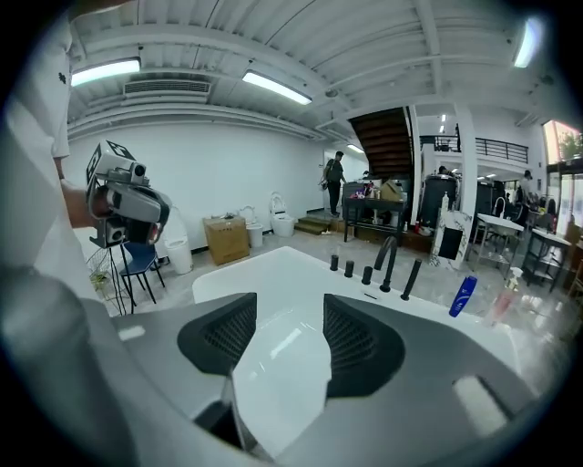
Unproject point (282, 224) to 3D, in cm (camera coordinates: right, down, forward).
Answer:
(-17.8, -9.5, 309.6)

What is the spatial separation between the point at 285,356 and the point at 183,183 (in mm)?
2789

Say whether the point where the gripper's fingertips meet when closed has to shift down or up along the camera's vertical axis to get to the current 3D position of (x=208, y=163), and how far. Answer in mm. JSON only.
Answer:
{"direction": "up", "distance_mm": 1280}

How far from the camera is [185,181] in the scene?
203.0 centimetres

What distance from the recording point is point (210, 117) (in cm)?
194.4

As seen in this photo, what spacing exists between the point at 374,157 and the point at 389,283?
426.1 centimetres

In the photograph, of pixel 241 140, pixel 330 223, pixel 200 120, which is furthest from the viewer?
pixel 330 223

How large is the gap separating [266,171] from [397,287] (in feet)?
10.626

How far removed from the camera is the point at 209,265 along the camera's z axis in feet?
6.518

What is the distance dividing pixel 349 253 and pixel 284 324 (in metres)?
1.972

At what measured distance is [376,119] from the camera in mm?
2381

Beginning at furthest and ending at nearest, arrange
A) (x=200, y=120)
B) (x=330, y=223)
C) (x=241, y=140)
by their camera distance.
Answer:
1. (x=330, y=223)
2. (x=241, y=140)
3. (x=200, y=120)

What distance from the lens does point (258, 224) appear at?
2.788 meters

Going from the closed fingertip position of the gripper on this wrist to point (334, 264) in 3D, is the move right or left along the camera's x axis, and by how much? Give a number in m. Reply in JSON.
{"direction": "right", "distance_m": 0.263}

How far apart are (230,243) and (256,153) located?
207.0cm

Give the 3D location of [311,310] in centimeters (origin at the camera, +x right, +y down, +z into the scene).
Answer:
(9.5, 36.4, 55.9)

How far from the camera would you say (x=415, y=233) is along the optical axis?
196.5 cm

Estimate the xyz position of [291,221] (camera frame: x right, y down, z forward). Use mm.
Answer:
(28, -178, 3105)

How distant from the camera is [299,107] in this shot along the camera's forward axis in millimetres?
2433

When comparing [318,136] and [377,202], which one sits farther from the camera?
[318,136]

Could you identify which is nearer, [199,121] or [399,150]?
[199,121]

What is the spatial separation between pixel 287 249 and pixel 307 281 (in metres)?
0.406

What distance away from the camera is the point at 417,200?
199.8cm

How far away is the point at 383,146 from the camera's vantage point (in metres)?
2.949

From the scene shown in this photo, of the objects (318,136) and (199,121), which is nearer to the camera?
(199,121)

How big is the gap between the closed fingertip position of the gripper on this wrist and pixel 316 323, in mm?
523

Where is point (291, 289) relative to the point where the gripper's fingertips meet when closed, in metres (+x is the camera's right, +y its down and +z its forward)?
(0.009, 0.265, 0.582)
